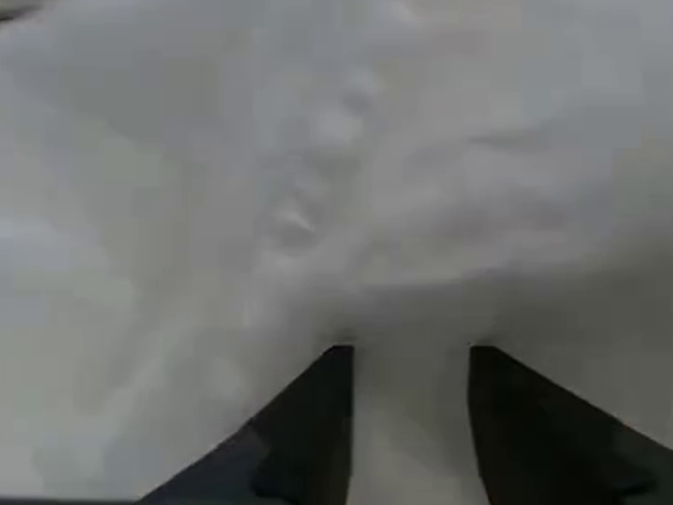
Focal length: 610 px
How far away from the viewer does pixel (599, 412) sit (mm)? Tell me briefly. The estimated depth of pixel (599, 412) from the camera is 76 mm.
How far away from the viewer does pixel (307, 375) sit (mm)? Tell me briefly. The estimated depth of pixel (307, 375) from the camera is 90 mm.
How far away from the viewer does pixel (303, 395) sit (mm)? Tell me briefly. The estimated depth of pixel (303, 395) from the camera is 82 mm.
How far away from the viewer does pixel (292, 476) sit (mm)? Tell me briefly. The estimated depth of pixel (292, 476) from the camera is 62 mm.
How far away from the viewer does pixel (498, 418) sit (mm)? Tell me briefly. The estimated depth of pixel (498, 418) from the camera is 86 mm.
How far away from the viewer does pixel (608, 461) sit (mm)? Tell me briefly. The estimated depth of pixel (608, 461) from the camera is 63 mm.
